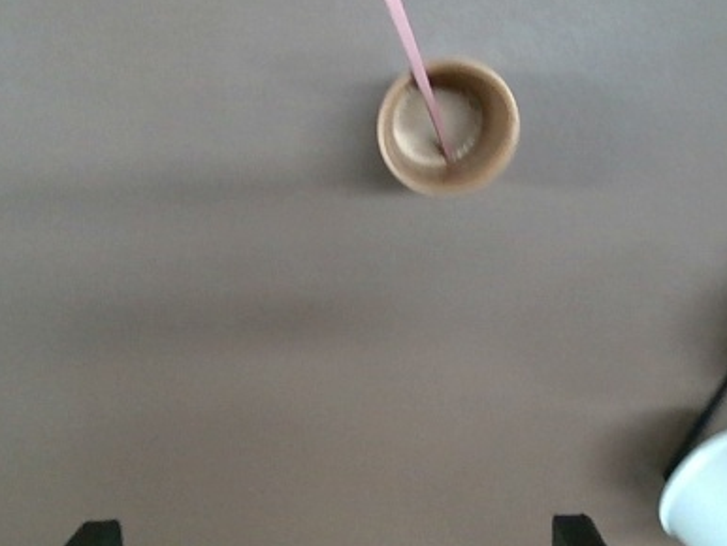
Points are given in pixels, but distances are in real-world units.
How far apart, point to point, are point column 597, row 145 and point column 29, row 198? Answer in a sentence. The vector from point column 597, row 145 to point column 29, row 198 has a length of 43.7 cm.
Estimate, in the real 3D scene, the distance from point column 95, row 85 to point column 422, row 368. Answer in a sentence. Point column 95, row 85 and point column 422, row 368 are 33.2 cm apart.
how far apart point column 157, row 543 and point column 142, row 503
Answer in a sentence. The distance separating point column 157, row 543 and point column 142, row 503 is roughly 4.0 cm.
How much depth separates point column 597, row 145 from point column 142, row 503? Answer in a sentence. From the viewpoint, point column 142, row 503 is farther than point column 597, row 145 by approximately 9.9 cm.
